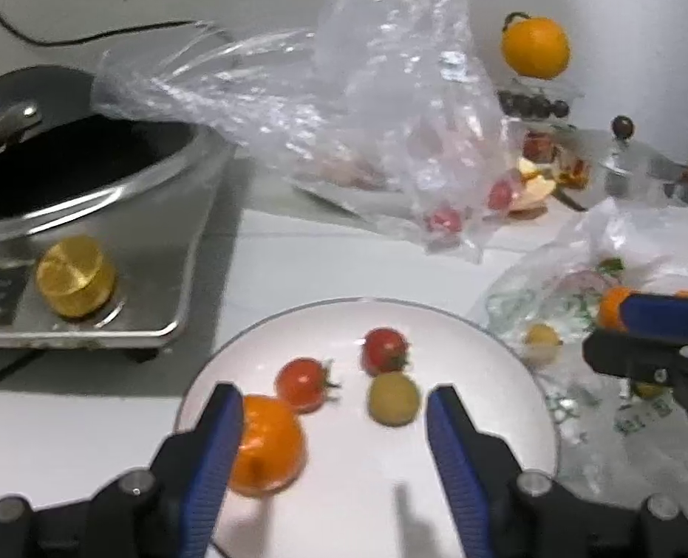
closer to camera (the yellow-green fruit at (x=392, y=397) vs the white plate at (x=425, y=535)): white plate
the point at (x=540, y=407) observed depth (inches): 7.8
dist the point at (x=679, y=338) to the point at (x=343, y=289) (inches): 9.4
nearer to lens (the point at (x=409, y=333) / the orange at (x=536, y=46)): point at (x=409, y=333)
the orange at (x=536, y=46) to the yellow-green fruit at (x=392, y=397) dist (inches): 20.2
depth margin the point at (x=343, y=289) over the point at (x=427, y=539) (inches): 6.6
